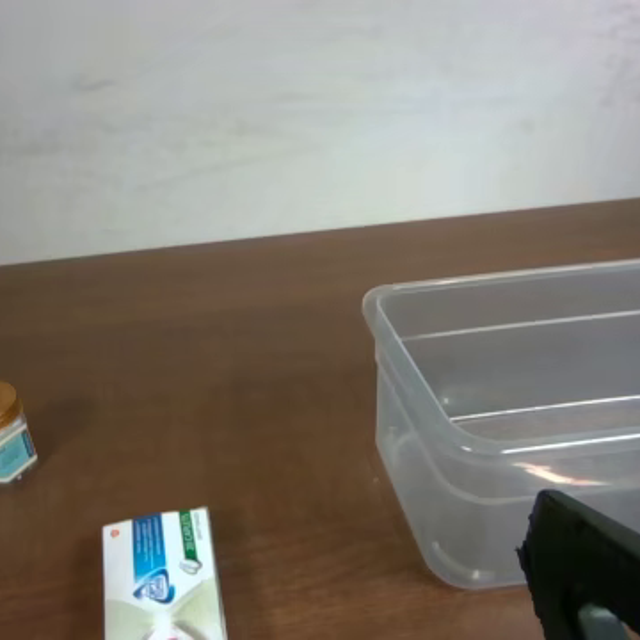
- How distant is the container at (608, 383) from the gripper fingertips (m)?
= 0.332
- What direction, left or right, puts the gripper in line with the box at (162, 578)?
= left
- Approach-axis distance from fingertips to the box at (162, 578), please. (in m)
= 0.104
